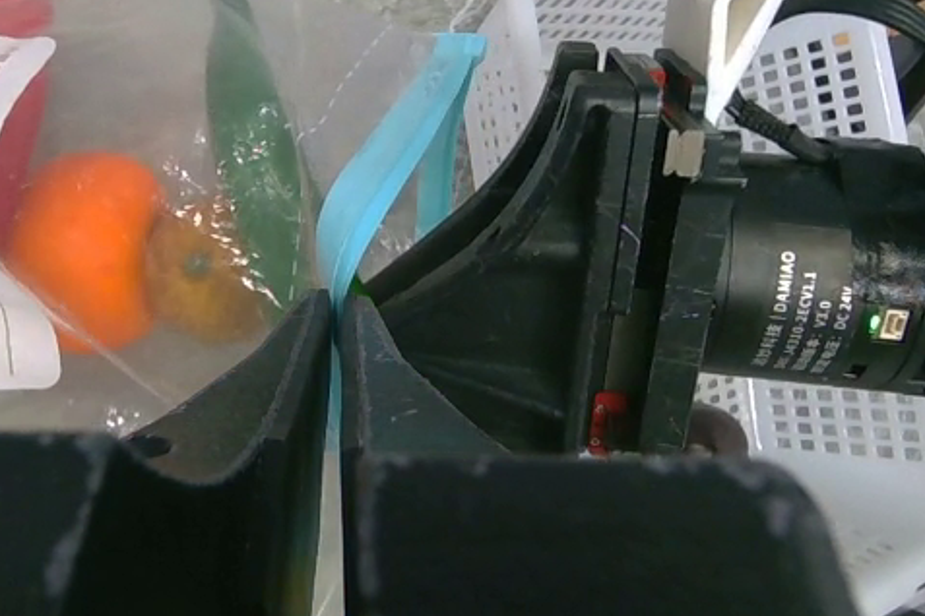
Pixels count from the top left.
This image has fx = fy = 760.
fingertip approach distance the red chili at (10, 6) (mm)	194
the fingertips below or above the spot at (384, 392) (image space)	above
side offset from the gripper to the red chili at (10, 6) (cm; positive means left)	15.0
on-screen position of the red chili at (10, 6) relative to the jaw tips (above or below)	above
